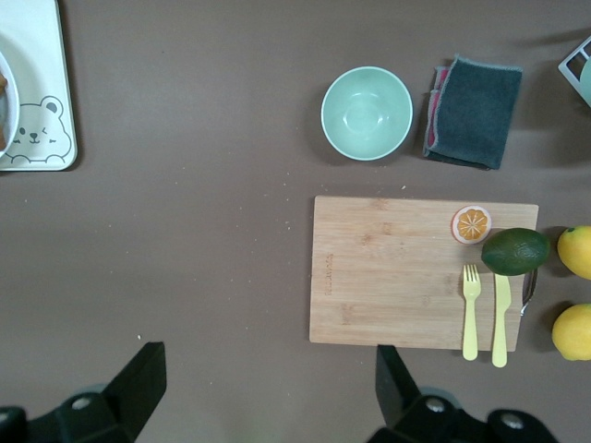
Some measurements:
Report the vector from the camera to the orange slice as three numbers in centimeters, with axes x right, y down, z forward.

(25.7, -0.2, 52.2)

